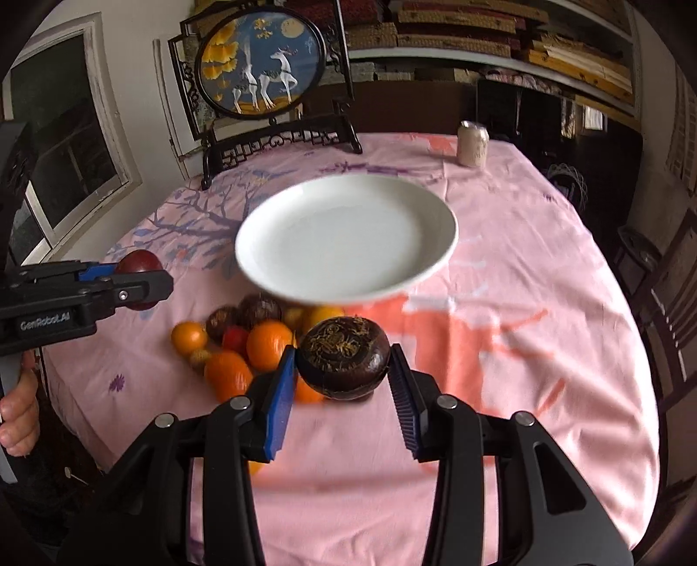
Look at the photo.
I need to know whether the dark brown fruit at (342, 358) is too wide for fingers that open to 0.07 metres. Is it?
No
Direction check: does moving the dark brown fruit at (342, 358) to the dark wrinkled fruit at (223, 317) mean going left or right in the image?
Left
The white plate at (337, 238) stays where it is. Does the dark wrinkled fruit at (223, 317) need to be moved left or right to reach it?
Right
From the camera's viewpoint, does the dark wrinkled fruit at (223, 317) sit closer or farther than the dark brown fruit at (342, 358)?
Farther
Relative to the white plate at (337, 238), is the dark brown fruit at (342, 358) farther from or closer to the camera?
Closer
